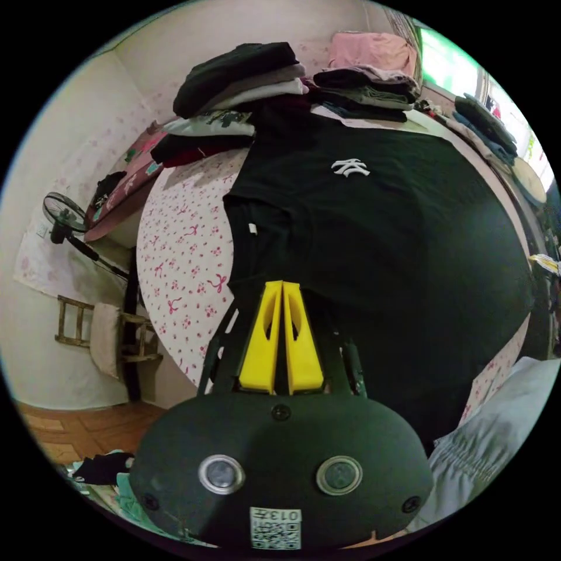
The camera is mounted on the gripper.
- How far off is the surface at x=364, y=341 from whoever took this picture? Tell me briefly.
- Depth: 158 millimetres.
- Okay, how far behind the surface at x=308, y=250 does the surface at x=210, y=184 sit? Tell me briefly.
- The surface at x=210, y=184 is farther by 91 millimetres.
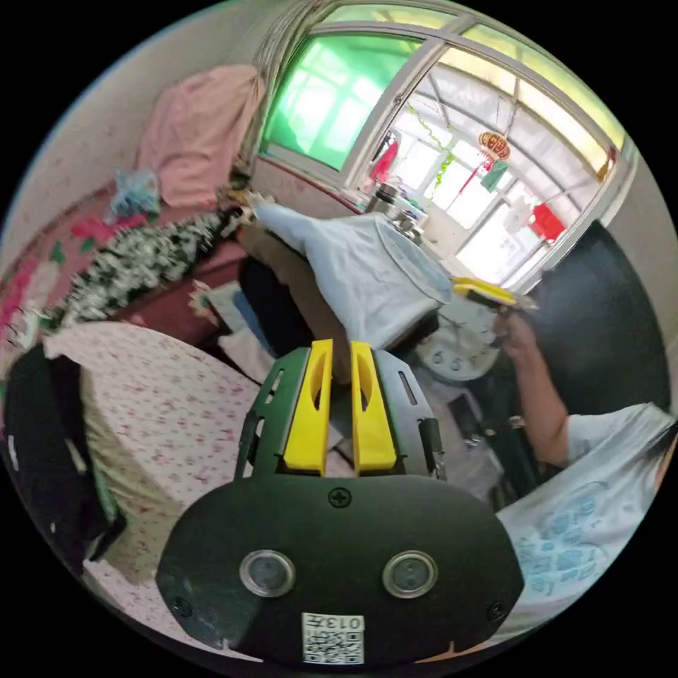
- How far off is the surface at x=402, y=445 from whoever took this picture? Tell me briefly.
- Depth: 65 millimetres.
- Okay, how far behind the surface at x=260, y=210 does the surface at x=378, y=246 sit? Tell me briefly.
- The surface at x=378, y=246 is farther by 68 millimetres.
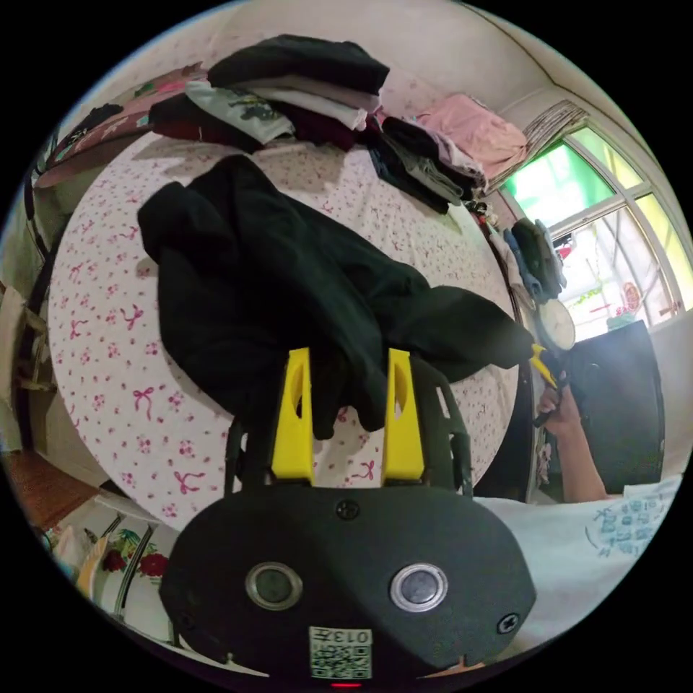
- How far off is the surface at x=476, y=424 from whoever took this picture? Tell me briefly.
- Depth: 341 millimetres.
- Okay, how far behind the surface at x=226, y=388 does the surface at x=400, y=252 sit? Tell me briefly.
- The surface at x=400, y=252 is farther by 172 millimetres.
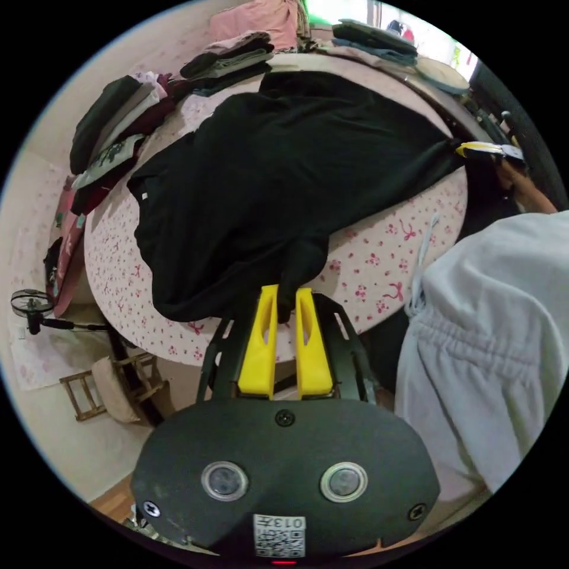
- How far off is the surface at x=207, y=245 from whoever took this picture? Tell me briefly.
- Depth: 188 millimetres.
